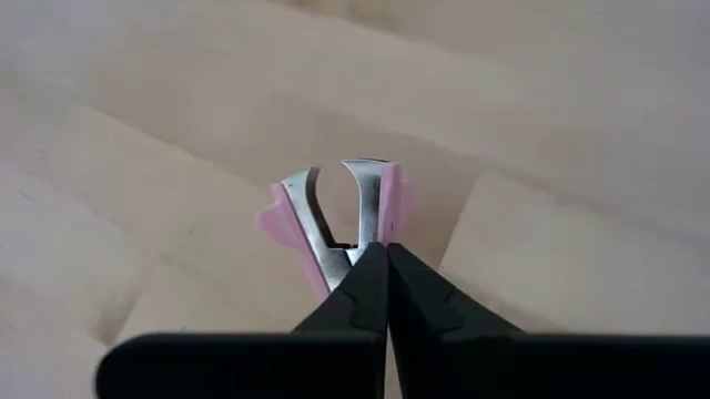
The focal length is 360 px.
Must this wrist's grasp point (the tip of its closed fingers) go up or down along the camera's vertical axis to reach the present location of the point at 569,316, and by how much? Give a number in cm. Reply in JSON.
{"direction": "down", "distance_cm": 2.3}

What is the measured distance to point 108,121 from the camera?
0.20 meters

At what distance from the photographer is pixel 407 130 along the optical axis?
0.16 meters

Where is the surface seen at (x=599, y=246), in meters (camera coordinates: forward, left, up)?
(0.129, -0.089, -0.017)

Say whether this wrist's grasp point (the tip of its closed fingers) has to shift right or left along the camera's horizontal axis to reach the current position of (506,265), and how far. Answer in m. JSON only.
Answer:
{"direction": "right", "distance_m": 0.047}

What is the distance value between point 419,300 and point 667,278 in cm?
10.8

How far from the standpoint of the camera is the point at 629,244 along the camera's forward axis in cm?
12.7

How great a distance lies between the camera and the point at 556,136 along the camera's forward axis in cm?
14.2

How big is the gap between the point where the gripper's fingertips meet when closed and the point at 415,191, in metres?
0.05

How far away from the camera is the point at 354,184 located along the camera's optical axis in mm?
155

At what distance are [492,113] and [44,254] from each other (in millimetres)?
228

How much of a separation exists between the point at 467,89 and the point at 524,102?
0.077 ft

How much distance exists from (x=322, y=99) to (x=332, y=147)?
2.6 centimetres

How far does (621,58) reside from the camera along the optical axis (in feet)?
0.47

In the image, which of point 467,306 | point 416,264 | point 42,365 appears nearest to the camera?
point 467,306

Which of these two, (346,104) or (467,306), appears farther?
(346,104)

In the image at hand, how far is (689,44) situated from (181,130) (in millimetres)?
225

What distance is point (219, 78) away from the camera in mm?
187

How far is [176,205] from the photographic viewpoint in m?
0.17

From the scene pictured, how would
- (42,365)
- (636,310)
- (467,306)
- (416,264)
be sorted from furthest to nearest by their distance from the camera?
(42,365), (636,310), (416,264), (467,306)

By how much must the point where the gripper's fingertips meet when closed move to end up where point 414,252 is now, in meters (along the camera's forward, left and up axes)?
(0.034, -0.013, -0.003)

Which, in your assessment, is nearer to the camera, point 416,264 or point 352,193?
point 416,264

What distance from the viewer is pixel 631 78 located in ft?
0.46

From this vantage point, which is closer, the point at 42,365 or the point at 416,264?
the point at 416,264

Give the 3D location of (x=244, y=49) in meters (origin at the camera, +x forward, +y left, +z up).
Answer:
(0.188, 0.057, 0.078)

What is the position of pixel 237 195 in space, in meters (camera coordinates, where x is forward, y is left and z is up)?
(0.167, 0.054, 0.001)
